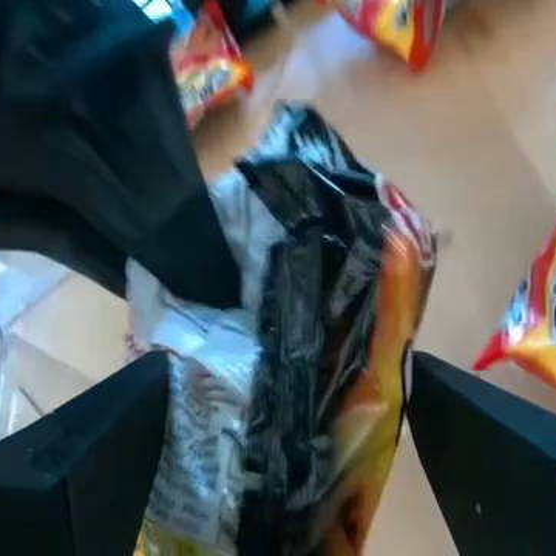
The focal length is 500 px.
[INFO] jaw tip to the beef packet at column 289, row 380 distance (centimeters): 2.2
